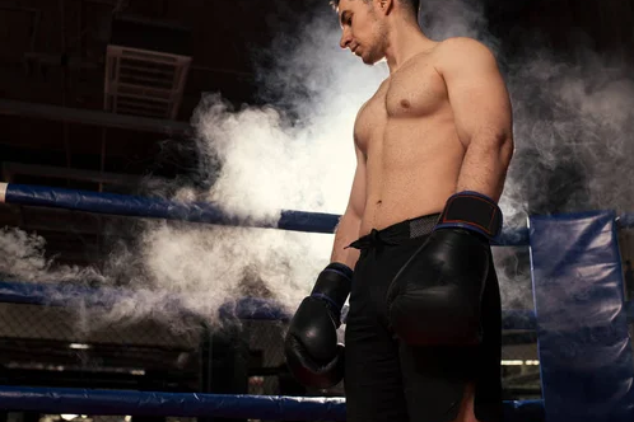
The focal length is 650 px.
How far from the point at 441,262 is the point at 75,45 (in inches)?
240

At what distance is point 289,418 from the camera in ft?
6.80

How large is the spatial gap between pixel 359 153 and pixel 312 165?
1.27 meters

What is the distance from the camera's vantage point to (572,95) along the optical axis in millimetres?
4284

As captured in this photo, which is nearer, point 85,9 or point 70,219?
point 85,9

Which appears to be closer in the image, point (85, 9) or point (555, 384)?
point (555, 384)

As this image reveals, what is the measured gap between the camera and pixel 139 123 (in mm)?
6964

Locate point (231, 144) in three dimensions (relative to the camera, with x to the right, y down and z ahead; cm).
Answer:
(-43, -34, 327)

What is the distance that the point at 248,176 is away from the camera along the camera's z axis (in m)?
2.87

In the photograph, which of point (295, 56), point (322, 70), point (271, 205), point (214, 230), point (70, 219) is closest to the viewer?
point (271, 205)

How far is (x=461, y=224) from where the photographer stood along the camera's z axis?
4.37 ft

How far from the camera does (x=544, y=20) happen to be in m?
4.85

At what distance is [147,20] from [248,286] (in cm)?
359

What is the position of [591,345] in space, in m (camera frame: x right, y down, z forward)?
(0.87, 0.43, 2.09)

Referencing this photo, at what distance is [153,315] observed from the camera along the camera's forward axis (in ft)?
8.05

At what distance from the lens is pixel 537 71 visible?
4.64 m

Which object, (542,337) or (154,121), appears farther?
(154,121)

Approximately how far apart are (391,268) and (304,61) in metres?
4.77

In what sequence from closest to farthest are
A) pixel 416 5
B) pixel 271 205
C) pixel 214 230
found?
pixel 416 5 → pixel 271 205 → pixel 214 230

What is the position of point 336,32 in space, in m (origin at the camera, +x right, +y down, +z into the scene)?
(0.17, -1.51, 5.49)

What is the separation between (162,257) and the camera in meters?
2.90

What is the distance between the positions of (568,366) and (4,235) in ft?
7.19

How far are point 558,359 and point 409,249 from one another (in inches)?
35.6
